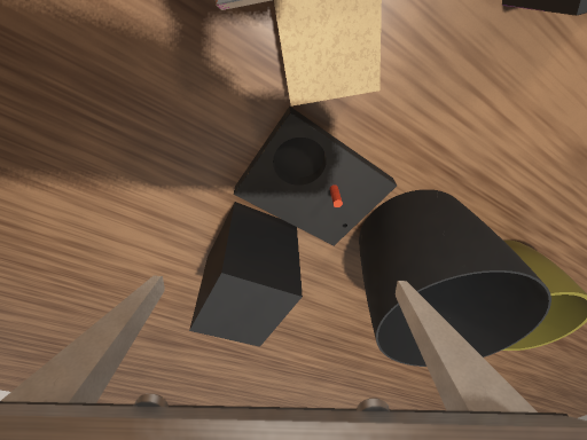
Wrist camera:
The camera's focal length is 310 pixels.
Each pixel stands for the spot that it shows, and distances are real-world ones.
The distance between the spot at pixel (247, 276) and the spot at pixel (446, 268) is 12.0 cm.
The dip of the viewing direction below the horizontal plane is 51°.
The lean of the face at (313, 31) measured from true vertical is 90°.
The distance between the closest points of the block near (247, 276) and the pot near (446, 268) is 5.0 cm.
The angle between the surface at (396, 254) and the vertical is 4°.
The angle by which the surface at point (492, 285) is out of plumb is 5°.
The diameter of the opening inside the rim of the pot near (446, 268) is 10.9 cm.
